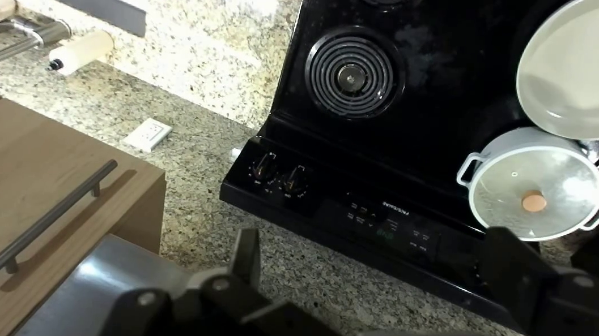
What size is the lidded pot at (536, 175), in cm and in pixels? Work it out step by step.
Actual span ≈ 25.3 cm
Opposite edges: (506, 132), (559, 237)
Apparent span = sqrt((559 - 506)^2 + (237 - 132)^2) = 118 px
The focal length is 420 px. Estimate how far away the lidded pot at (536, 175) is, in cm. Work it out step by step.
Depth = focal length * actual span / apparent span = 420 * 25.3 / 118 = 90.1 cm
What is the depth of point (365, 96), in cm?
98.2
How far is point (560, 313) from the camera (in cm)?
9.5
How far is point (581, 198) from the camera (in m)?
0.854
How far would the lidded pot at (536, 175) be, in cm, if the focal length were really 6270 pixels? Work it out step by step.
Depth = focal length * actual span / apparent span = 6270 * 25.3 / 118 = 1344.3 cm
